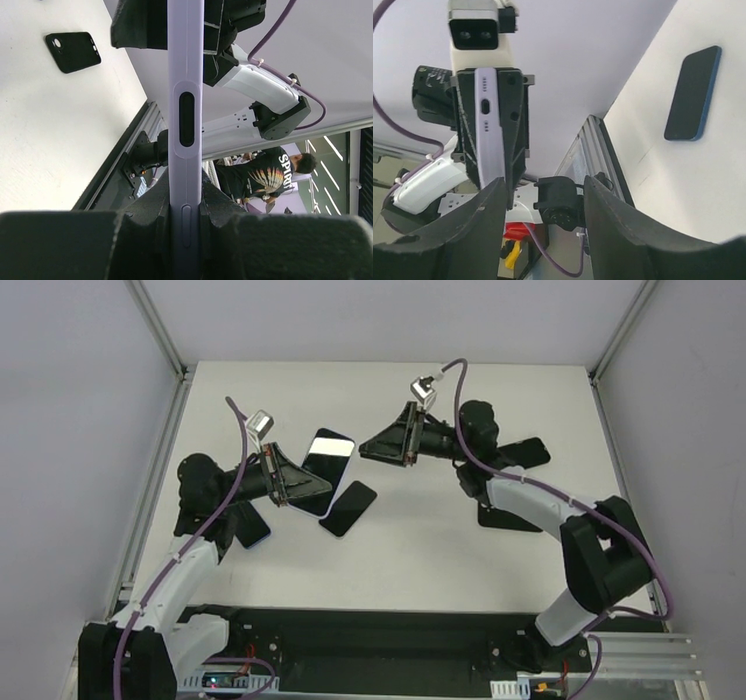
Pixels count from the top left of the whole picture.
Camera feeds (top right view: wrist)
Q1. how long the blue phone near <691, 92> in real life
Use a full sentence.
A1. A ruler laid along the blue phone near <691, 92> would read about 14.5 centimetres.

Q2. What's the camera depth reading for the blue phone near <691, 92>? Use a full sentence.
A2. The blue phone near <691, 92> sits 43.6 centimetres from the camera.

